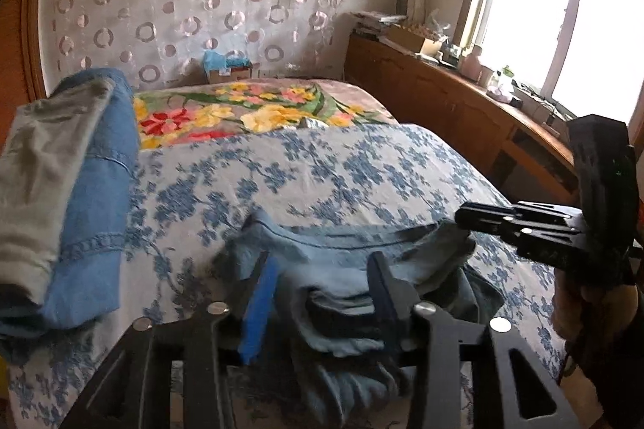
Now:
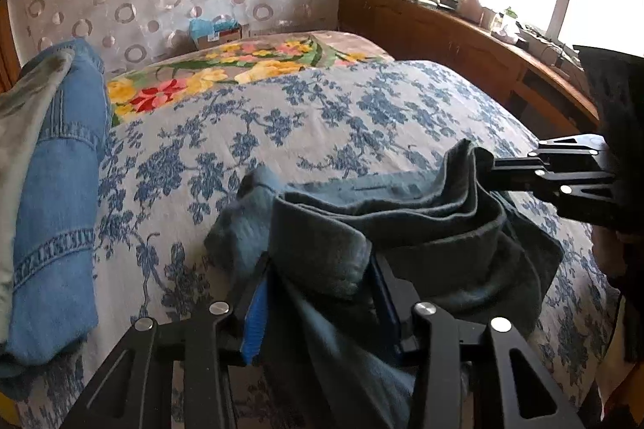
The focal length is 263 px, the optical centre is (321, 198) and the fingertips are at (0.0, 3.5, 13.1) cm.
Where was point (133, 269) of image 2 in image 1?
[149, 272]
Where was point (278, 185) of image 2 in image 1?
[272, 224]
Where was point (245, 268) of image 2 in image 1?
[243, 278]
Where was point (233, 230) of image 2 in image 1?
[236, 253]
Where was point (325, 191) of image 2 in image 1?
[306, 234]
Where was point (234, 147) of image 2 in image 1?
[238, 189]
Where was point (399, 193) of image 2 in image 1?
[364, 241]
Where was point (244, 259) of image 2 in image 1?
[242, 274]
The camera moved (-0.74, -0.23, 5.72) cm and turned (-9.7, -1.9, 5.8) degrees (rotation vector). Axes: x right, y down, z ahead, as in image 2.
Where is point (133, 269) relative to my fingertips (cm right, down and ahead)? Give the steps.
In image 1: (149, 272)
Lens distortion: too large to triangulate
Depth ≈ 13.9 cm
Right of the camera ≈ -12.7 cm
Down from the camera ≈ 4.8 cm
From the fingertips = (right, down, depth) − fingertips = (-12.7, 4.8, 13.9) − (0.0, 3.5, 13.1) = (-12.7, 1.3, 0.8) cm
Between the fingers? no
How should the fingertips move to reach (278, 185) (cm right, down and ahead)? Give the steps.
In image 1: (272, 224)
Lens distortion: small
Corrected for the turn = (272, 224) rotated by (9.7, 1.9, -5.8) degrees = (282, 184)
Parallax in x = 282 − 278 = 4 px, too small to triangulate
Depth ≈ 14.9 cm
Right of the camera = (x − centre x) × depth ÷ focal length = (278 − 321) × 14.9 ÷ 263 = -2.4 cm
Down from the camera = (y − centre y) × depth ÷ focal length = (185 − 198) × 14.9 ÷ 263 = -0.7 cm
From the fingertips = (right, down, depth) − fingertips = (-2.4, -0.7, 14.9) − (0.0, 3.5, 13.1) = (-2.4, -4.2, 1.8) cm
Between the fingers? no
